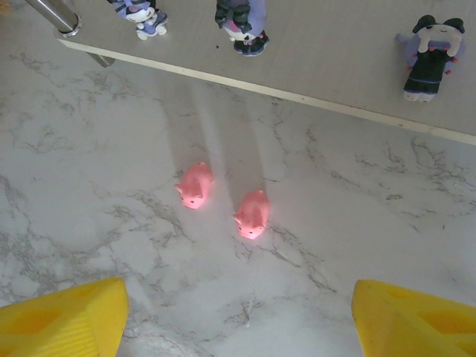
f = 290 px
To slide the pink pig near [194, 187] away from the silver shelf leg near [62, 20], which way should I push it, right or left, from the camera's view?
Answer: right
With 12 o'clock as straight ahead, which is closer to the direction of the silver shelf leg near [62, 20] for a viewer at the camera looking where it looks: 3 o'clock or 9 o'clock?
Answer: 9 o'clock
